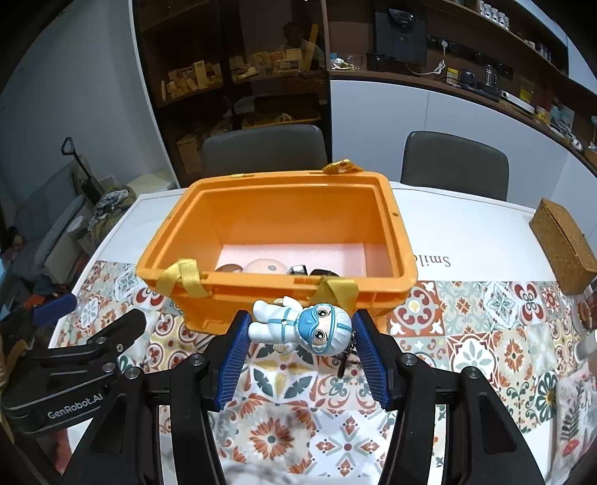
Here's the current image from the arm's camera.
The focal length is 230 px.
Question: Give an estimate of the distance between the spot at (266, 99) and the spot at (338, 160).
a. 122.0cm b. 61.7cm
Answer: b. 61.7cm

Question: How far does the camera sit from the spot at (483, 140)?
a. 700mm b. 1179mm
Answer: a. 700mm

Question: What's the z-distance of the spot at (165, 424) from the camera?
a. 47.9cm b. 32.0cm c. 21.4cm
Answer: c. 21.4cm

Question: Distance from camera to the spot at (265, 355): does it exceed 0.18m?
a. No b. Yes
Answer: b. Yes

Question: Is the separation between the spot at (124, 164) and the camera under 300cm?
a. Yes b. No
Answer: a. Yes

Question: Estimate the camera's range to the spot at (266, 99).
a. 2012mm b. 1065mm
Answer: b. 1065mm

